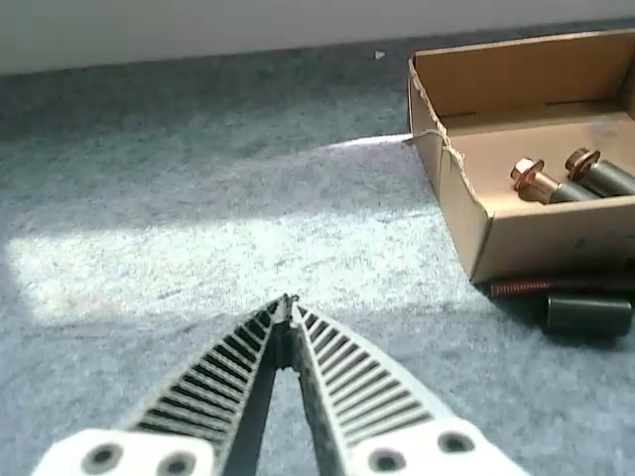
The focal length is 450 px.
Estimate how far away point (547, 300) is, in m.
0.20
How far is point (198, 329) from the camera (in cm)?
22.3
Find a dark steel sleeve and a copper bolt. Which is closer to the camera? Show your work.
Dark steel sleeve: pixel (573, 314), depth ~ 19.6 cm
Copper bolt: pixel (580, 161), depth ~ 25.4 cm
Comparison: 19.6 < 25.4
Answer: dark steel sleeve
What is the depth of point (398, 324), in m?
0.21
